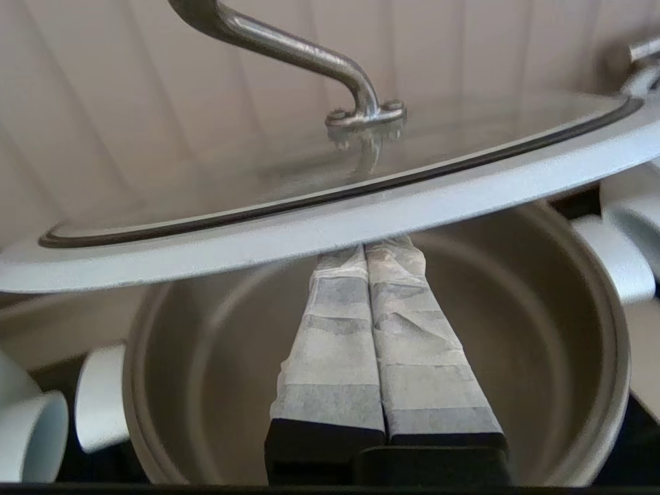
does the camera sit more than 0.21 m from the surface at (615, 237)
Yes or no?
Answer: Yes.
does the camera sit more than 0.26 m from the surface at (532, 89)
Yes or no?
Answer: Yes.
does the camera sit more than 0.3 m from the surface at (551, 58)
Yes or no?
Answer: Yes.
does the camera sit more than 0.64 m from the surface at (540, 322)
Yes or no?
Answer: No.
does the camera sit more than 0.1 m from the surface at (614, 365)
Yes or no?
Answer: Yes.
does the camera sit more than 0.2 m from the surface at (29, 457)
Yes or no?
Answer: Yes.
